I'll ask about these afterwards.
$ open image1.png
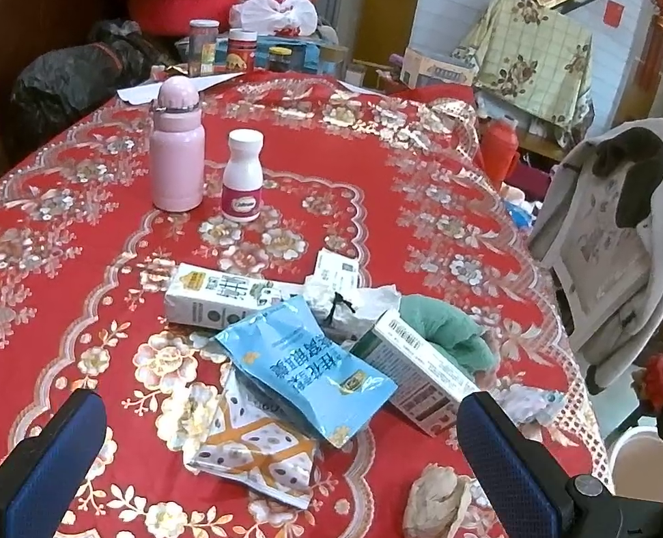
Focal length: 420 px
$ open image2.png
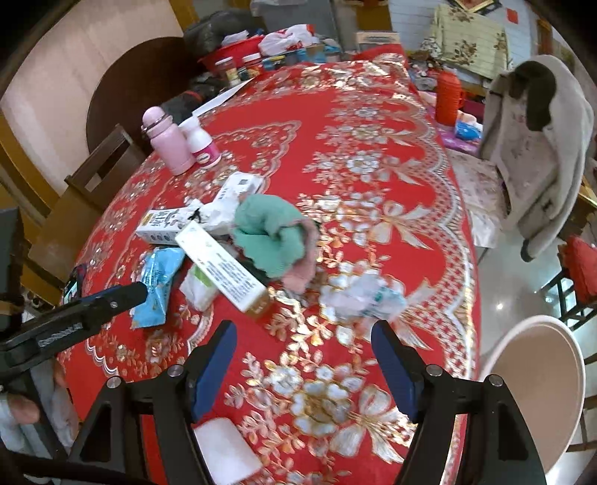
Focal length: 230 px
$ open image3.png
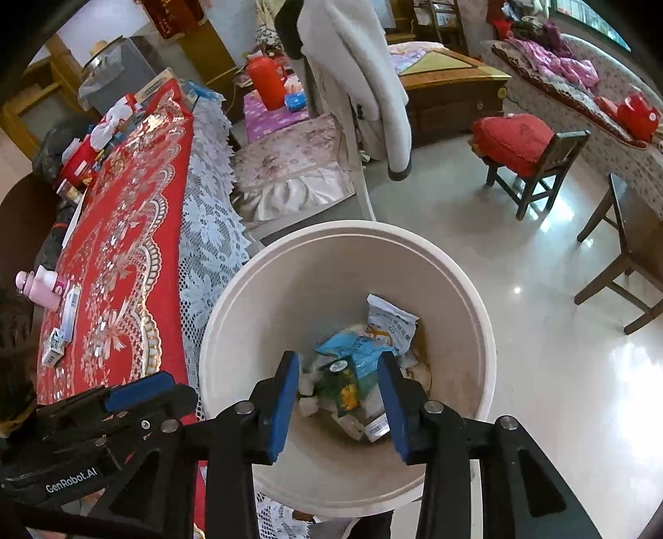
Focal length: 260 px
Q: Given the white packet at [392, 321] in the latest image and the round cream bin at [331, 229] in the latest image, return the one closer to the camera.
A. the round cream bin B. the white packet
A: A
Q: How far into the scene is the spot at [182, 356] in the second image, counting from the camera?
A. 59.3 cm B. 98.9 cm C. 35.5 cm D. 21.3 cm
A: D
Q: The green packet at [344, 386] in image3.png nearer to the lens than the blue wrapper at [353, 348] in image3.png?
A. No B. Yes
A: B
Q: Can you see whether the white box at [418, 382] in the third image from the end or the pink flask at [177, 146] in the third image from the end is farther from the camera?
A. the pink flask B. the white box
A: A
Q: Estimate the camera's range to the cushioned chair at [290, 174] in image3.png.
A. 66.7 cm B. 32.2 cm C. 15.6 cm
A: A
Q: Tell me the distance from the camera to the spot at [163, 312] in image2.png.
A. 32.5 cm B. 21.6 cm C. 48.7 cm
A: B
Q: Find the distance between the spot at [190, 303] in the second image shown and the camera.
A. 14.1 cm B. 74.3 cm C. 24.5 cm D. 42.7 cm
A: C
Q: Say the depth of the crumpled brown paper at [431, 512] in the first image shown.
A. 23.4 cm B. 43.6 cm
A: A
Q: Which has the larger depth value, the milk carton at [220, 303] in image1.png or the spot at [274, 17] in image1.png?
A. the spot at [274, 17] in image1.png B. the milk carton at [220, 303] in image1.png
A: A
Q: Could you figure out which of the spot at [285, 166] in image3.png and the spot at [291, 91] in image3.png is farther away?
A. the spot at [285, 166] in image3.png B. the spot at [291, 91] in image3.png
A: B
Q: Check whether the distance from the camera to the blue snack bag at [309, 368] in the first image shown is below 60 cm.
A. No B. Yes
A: B
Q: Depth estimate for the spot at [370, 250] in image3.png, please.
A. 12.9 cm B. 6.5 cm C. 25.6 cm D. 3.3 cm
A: C
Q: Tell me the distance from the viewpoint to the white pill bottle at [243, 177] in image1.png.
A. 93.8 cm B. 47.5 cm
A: B
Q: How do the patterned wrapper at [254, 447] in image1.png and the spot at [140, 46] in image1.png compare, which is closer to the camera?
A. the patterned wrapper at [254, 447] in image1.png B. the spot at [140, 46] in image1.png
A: A
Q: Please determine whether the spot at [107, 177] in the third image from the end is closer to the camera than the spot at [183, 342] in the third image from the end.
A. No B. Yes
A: A
